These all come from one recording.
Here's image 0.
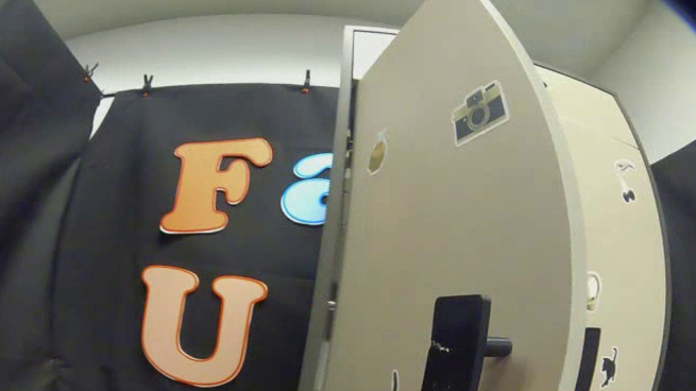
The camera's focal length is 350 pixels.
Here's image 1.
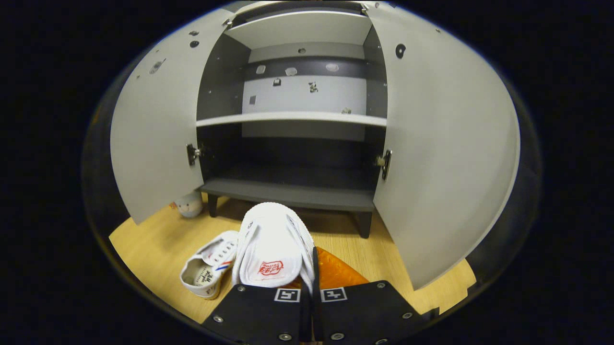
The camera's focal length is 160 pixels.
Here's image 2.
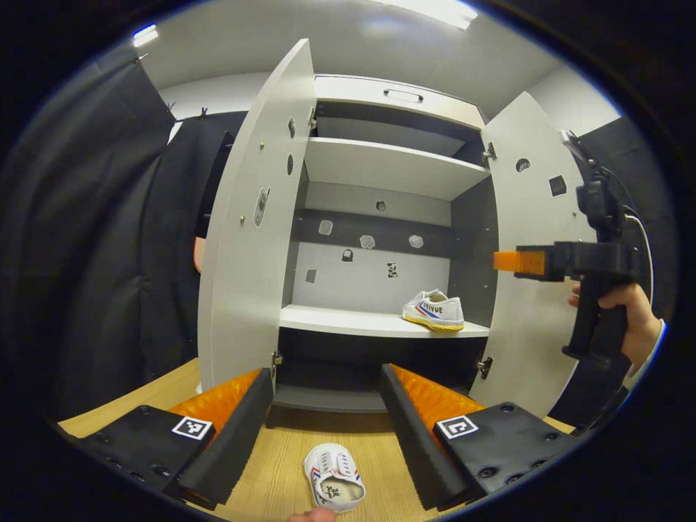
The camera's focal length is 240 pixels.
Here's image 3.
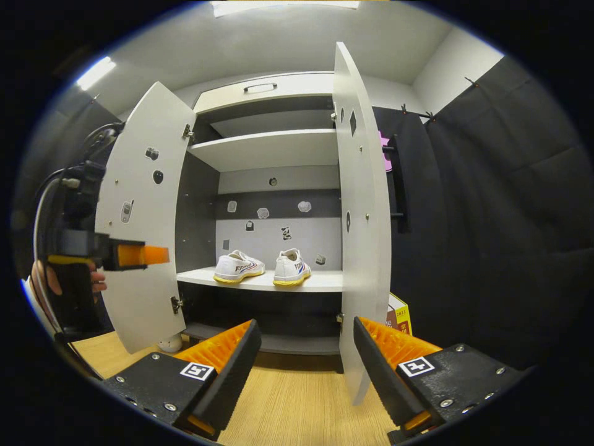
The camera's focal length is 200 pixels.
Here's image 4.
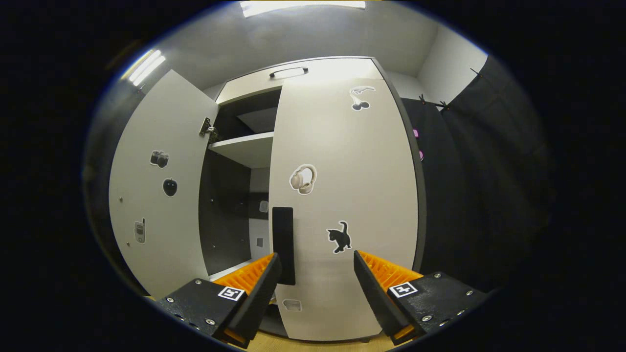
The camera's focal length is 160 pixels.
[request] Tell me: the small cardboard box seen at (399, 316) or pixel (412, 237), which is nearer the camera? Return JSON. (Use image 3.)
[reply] {"answer": "small cardboard box seen at (399, 316)"}
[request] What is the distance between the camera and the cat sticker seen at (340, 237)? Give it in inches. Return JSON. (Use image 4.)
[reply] {"answer_in": 8.7}
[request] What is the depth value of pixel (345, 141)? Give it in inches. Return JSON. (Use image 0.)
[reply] {"answer_in": 16.0}
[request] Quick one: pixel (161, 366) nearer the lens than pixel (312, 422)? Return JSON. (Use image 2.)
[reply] {"answer": false}
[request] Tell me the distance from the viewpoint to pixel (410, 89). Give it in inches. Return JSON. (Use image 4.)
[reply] {"answer_in": 48.4}
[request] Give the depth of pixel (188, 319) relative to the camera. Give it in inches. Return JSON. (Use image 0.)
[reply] {"answer_in": 26.7}
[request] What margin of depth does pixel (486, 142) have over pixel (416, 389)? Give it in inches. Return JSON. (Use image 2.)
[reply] {"answer_in": 14.7}
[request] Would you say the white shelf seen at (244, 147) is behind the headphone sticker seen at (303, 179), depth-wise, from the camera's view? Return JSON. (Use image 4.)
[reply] {"answer": true}
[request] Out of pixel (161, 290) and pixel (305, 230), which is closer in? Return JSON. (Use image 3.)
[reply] {"answer": "pixel (161, 290)"}
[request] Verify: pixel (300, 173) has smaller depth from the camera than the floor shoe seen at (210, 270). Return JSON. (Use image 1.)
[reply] {"answer": false}
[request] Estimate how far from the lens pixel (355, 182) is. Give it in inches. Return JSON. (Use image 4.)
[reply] {"answer_in": 9.3}
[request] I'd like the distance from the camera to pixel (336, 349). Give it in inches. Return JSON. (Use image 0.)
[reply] {"answer_in": 11.7}
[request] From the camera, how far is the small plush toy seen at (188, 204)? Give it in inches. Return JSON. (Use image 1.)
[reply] {"answer_in": 13.8}
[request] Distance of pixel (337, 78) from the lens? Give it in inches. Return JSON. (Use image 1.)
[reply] {"answer_in": 18.0}
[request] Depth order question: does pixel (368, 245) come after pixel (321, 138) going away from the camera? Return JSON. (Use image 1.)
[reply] {"answer": false}
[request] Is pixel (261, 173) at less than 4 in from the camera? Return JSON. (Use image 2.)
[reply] {"answer": false}
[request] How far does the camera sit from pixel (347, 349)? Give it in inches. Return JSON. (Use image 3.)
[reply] {"answer_in": 11.9}
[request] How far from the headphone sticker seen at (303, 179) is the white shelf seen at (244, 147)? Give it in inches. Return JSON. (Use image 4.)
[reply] {"answer_in": 9.2}
